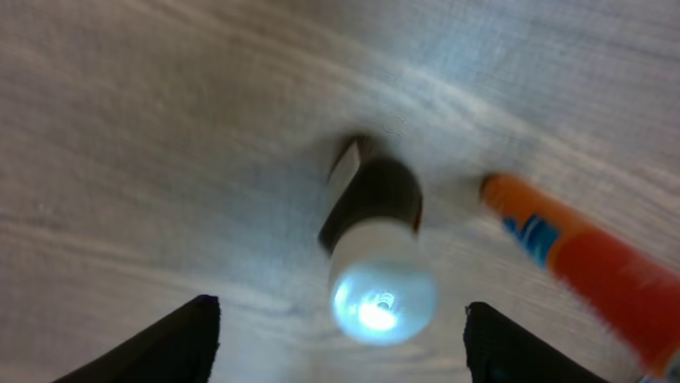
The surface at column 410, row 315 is 11.3 centimeters above the table.
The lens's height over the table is 18.6 centimeters.
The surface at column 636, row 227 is 0.0 centimeters above the table.
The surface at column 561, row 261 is 7.7 centimeters above the table.
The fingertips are 10.8 centimeters off the table.
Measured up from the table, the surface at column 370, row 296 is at 11.3 centimeters.
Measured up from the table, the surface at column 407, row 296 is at 11.2 centimeters.
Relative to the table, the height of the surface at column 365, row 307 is 11.3 centimeters.
